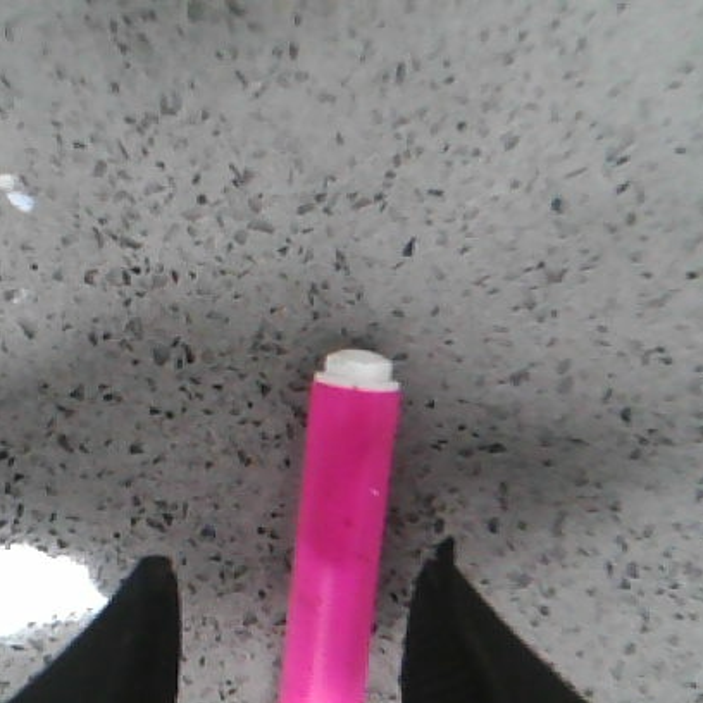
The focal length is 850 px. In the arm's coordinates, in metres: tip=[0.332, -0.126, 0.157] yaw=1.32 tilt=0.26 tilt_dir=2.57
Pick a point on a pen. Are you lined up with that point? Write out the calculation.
Pen: at (340, 584)
Going straight down, the gripper lands at: (273, 524)
Offset right in the image ≈ 0.011 m
Offset up in the image ≈ -0.007 m
Image right, in the arm's axes = (cos(yaw), sin(yaw)) = (cos(1.32), sin(1.32)) = (0.248, 0.969)
Image up, in the arm's axes = (-sin(yaw), cos(yaw)) = (-0.969, 0.248)
Move = offset right × image right + offset up × image up = 0.011 × (0.248, 0.969) + (-0.007) × (-0.969, 0.248) = (0.010, 0.009) m
Goal = tip + move = (0.332, -0.126) + (0.010, 0.009) = (0.342, -0.117) m
Distance to move = √(0.010² + 0.009²) = 0.013 m
Lined up (within 0.02 m)? 0.013 < 0.02, so yes
